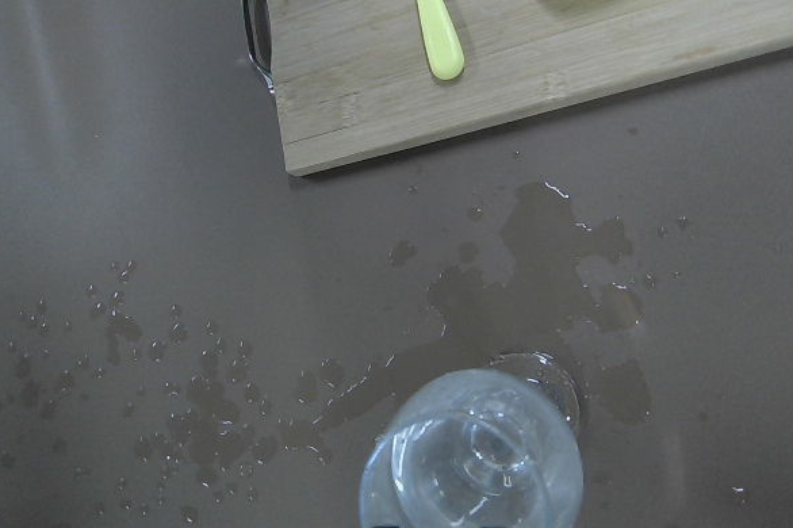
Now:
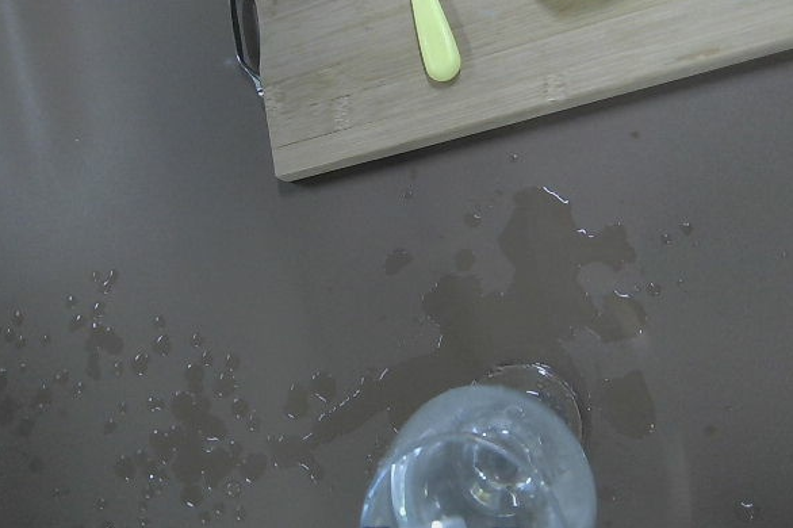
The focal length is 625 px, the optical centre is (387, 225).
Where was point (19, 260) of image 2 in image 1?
[42, 251]
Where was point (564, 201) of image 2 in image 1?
[565, 195]
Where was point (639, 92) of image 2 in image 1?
[638, 90]
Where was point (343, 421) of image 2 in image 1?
[350, 406]
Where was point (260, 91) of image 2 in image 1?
[271, 89]
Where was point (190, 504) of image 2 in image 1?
[205, 484]
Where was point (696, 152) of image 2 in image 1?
[692, 148]
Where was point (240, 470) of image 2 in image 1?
[252, 452]
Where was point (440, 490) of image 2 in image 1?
[438, 468]
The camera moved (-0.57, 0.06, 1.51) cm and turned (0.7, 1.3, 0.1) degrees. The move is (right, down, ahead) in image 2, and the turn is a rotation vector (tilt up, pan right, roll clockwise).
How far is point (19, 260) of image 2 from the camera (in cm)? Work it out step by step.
Same point in image 1: (42, 251)
Lens distortion: small
With the camera's turn undone = (42, 251) rotated by (-0.7, -1.3, -0.1) degrees = (23, 260)
Shift in x = 23 - 19 = 4 px, too small to triangulate
Depth ~ 49.1 cm
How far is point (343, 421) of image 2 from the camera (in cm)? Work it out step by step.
Same point in image 1: (350, 406)
Lens distortion: small
With the camera's turn undone = (350, 406) rotated by (-0.7, -1.3, -0.1) degrees = (336, 415)
Shift in x = 336 - 343 = -7 px, too small to triangulate
Depth ~ 40.0 cm
